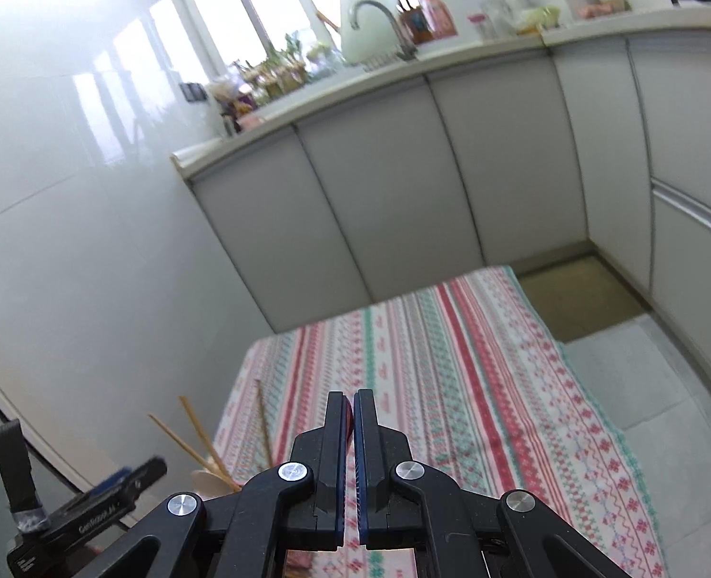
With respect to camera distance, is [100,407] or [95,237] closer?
[100,407]

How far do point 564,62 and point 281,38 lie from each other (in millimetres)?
1188

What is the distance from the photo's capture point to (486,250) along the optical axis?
42.15 inches

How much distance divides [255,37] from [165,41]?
45.6 centimetres

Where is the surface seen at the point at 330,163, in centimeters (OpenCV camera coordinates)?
(-7.1, -35.6, 96.4)

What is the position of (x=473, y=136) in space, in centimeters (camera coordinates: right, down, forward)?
(33.1, -43.1, 89.8)

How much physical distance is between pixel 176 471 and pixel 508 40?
1.362 m

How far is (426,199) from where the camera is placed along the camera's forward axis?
3.292 feet

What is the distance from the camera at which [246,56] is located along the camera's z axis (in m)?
1.332

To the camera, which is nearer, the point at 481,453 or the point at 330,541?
the point at 330,541

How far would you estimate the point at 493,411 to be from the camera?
41.5 centimetres

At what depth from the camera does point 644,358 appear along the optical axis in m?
0.650

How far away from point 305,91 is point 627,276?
1.361 metres

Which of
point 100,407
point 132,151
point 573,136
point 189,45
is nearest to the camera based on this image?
point 100,407

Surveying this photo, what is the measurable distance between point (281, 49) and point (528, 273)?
136.6 cm

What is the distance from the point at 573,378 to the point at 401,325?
1.074 feet

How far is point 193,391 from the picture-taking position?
0.795 metres

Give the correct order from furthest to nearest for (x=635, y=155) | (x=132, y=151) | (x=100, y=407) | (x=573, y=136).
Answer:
(x=573, y=136), (x=132, y=151), (x=635, y=155), (x=100, y=407)

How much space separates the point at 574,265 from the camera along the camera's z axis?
3.453ft

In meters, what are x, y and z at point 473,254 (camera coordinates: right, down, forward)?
(0.373, -0.110, 1.082)

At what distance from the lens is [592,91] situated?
64.3 centimetres

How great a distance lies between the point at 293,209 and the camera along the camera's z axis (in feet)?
3.409

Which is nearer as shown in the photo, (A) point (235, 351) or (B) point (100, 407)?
(B) point (100, 407)
